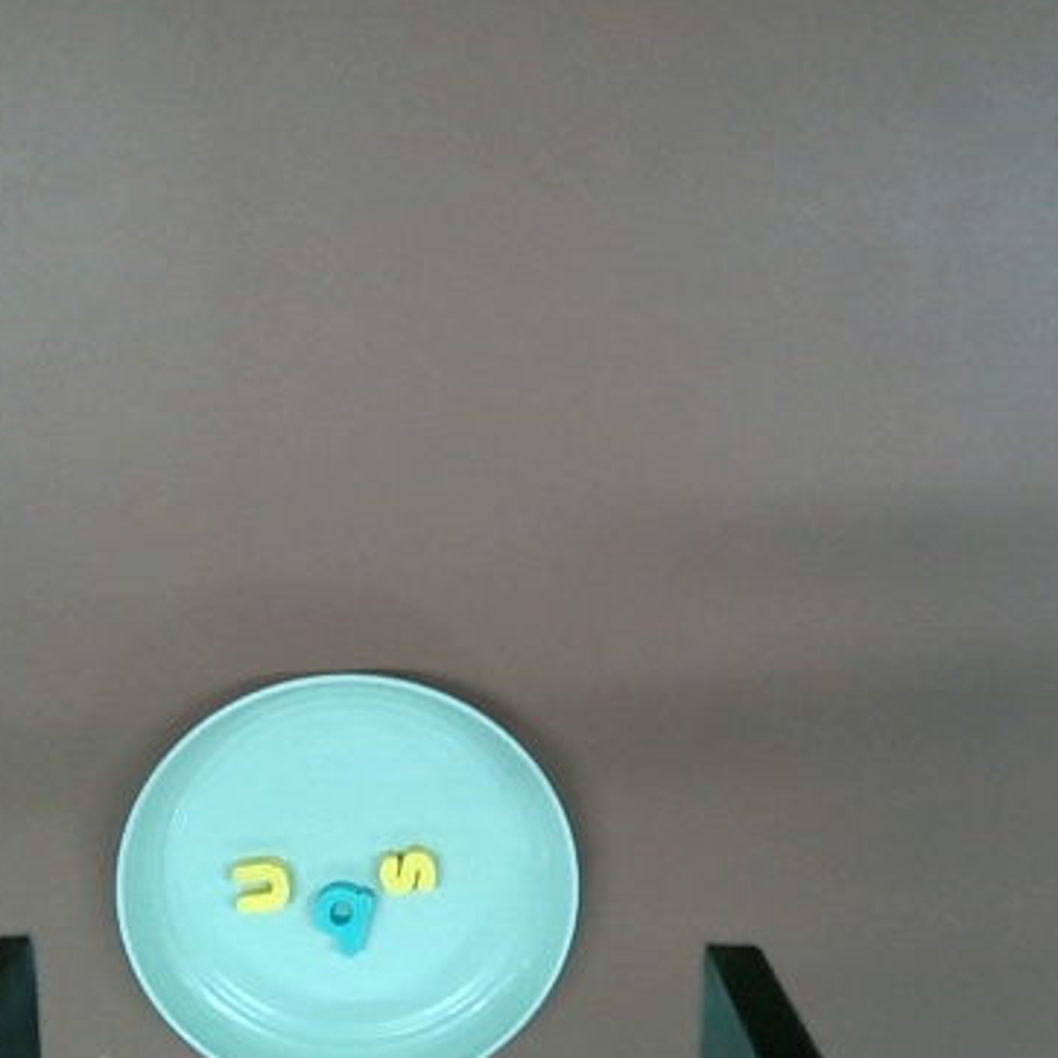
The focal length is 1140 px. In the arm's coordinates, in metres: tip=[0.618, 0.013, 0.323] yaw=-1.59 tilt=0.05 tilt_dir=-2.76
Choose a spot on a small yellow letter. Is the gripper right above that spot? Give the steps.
Small yellow letter: at (410, 872)
Where the gripper would land: (407, 577)
Offset right in the picture ≈ -0.002 m
Offset up in the picture ≈ -0.130 m
Picture right, in the arm's axes = (cos(yaw), sin(yaw)) = (cos(-1.59), sin(-1.59)) = (-0.019, -1.000)
Picture up, in the arm's axes = (-sin(yaw), cos(yaw)) = (1.000, -0.019)
Move = offset right * picture right + offset up * picture up = -0.002 * (-0.019, -1.000) + (-0.130) * (1.000, -0.019) = (-0.130, 0.004) m
New position = tip + move = (0.618, 0.013) + (-0.130, 0.004) = (0.488, 0.017) m
Length of the move = sqrt((-0.130)^2 + 0.004^2) = 0.130 m
Lined up (within 0.02 m)? 0.130 >= 0.02, so no
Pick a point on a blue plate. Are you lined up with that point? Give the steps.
Blue plate: at (346, 872)
Where the gripper would land: (407, 577)
Offset right in the picture ≈ -0.030 m
Offset up in the picture ≈ -0.133 m
Picture right, in the arm's axes = (cos(yaw), sin(yaw)) = (cos(-1.59), sin(-1.59)) = (-0.019, -1.000)
Picture up, in the arm's axes = (-sin(yaw), cos(yaw)) = (1.000, -0.019)
Move = offset right * picture right + offset up * picture up = -0.030 * (-0.019, -1.000) + (-0.133) * (1.000, -0.019) = (-0.132, 0.033) m
New position = tip + move = (0.618, 0.013) + (-0.132, 0.033) = (0.486, 0.046) m
Length of the move = sqrt((-0.132)^2 + 0.033^2) = 0.136 m
Lined up (within 0.02 m)? 0.136 >= 0.02, so no
